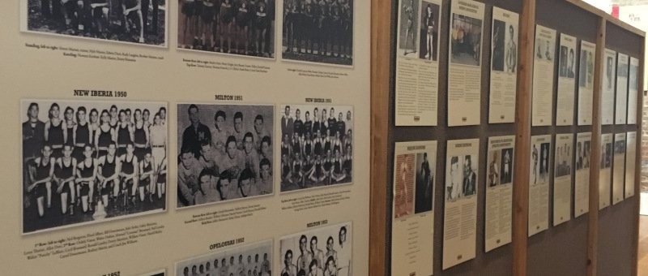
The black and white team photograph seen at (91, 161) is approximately 0.29 meters in width.
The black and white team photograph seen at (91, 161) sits 1.90 meters from the camera.
